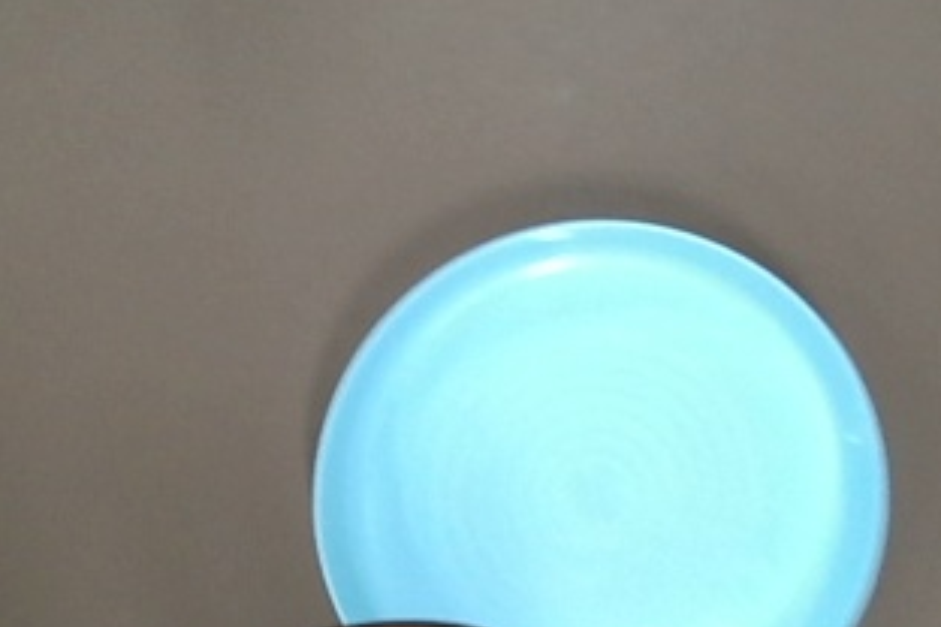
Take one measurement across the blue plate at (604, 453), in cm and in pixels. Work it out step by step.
Actual size ≈ 18.6 cm
Opposite edges: (370, 335), (854, 623)
Size in pixels = √((854 - 370)² + (623 - 335)²) = 563 px
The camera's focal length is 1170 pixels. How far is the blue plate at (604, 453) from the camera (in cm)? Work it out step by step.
Depth = focal length × actual size / size in pixels = 1170 × 18.6 / 563 = 38.7 cm
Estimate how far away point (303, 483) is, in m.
0.397
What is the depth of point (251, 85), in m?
0.377
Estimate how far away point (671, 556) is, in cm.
40.0
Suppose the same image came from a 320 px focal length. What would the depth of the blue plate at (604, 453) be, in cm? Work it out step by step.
Depth = focal length × actual size / size in pixels = 320 × 18.6 / 563 = 10.6 cm
